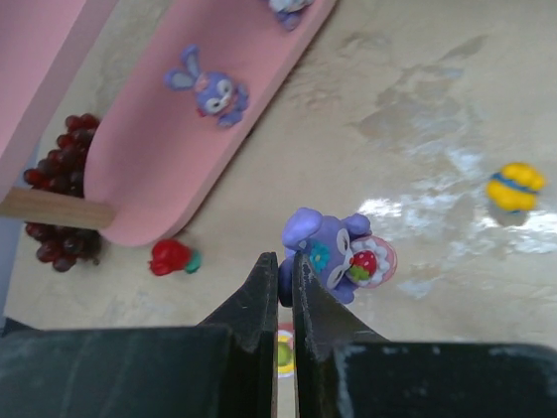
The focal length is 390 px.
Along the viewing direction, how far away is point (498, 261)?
265 millimetres

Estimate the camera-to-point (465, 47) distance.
300 millimetres

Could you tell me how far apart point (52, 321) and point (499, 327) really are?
501 millimetres

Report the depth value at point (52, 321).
495 millimetres

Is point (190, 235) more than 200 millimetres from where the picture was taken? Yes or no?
yes

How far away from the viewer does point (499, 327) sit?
257 millimetres

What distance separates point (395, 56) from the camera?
327 millimetres

